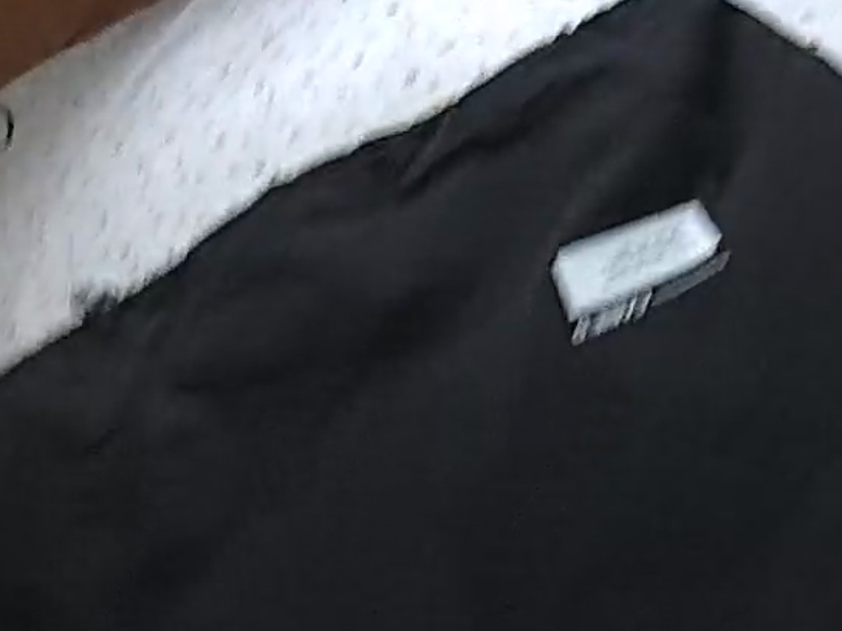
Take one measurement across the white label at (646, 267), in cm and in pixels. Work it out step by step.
Real size ≈ 4.8 cm
Edges: (559, 299), (721, 241)
Size in pixels = √((721 - 559)² + (299 - 241)²) = 172 px
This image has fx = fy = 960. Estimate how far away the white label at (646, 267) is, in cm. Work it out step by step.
Distance from the camera = focal length · real size / size in pixels = 960 · 4.8 / 172 = 26.8 cm
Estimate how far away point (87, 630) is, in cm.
29.7
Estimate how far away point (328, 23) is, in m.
0.50
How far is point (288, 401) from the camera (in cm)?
30.0
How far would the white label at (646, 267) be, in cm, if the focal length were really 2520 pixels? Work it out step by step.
Distance from the camera = focal length · real size / size in pixels = 2520 · 4.8 / 172 = 70.3 cm
